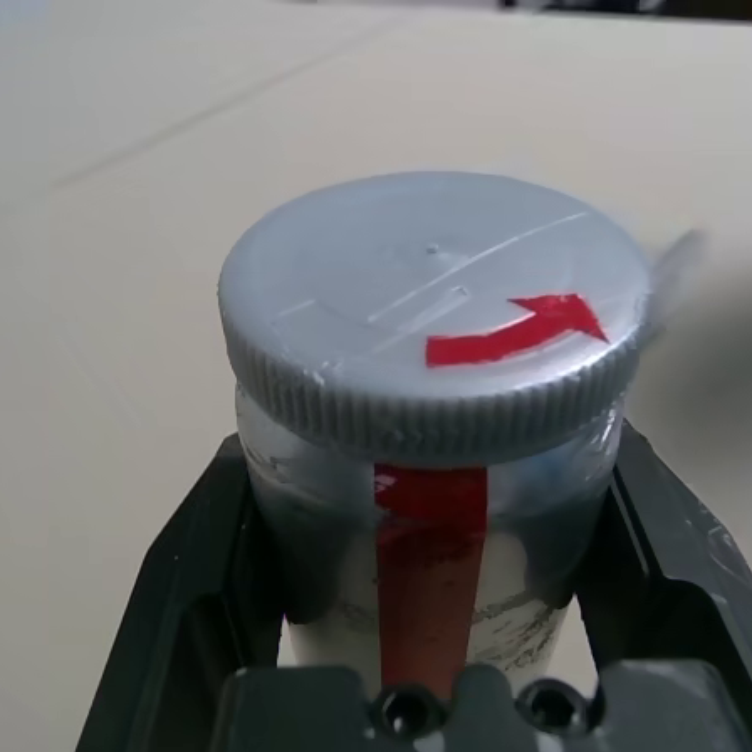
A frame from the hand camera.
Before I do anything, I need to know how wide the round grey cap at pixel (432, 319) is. Close to 4.7 cm.
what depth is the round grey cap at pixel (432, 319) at I'd estimate 7.1 cm.
